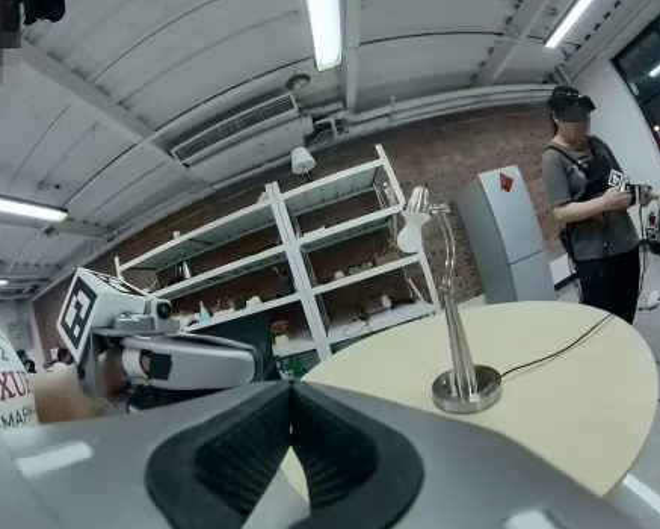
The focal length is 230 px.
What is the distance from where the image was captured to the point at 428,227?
2384mm

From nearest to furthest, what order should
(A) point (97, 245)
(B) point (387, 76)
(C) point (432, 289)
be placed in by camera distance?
(C) point (432, 289)
(B) point (387, 76)
(A) point (97, 245)

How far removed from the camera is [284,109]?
173.0 centimetres

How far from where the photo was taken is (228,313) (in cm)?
184.4

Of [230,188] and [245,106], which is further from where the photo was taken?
[230,188]

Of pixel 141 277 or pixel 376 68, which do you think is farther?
pixel 141 277

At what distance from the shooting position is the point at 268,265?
231.8 cm

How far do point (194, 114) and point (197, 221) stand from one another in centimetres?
138.8

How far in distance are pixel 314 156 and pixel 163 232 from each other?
2.140 metres

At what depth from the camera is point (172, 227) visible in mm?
2450

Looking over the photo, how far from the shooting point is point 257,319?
5.286 ft

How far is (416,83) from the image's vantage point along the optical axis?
2184mm

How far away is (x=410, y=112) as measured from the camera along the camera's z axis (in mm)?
2149

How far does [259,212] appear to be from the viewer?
189.2 centimetres

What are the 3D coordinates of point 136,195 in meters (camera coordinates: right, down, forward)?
(-2.429, -0.913, 2.208)

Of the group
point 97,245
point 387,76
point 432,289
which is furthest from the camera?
point 97,245

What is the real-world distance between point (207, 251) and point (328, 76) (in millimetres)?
2260

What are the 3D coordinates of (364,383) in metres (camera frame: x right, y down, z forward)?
(0.111, 0.353, 0.637)

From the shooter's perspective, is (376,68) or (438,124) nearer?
(376,68)

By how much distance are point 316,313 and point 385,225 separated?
1.203 meters

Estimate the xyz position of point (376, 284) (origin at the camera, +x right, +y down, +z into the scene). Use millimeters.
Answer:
(494, 212, 2386)

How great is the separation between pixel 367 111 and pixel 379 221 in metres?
1.119

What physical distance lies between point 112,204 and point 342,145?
118.85 inches
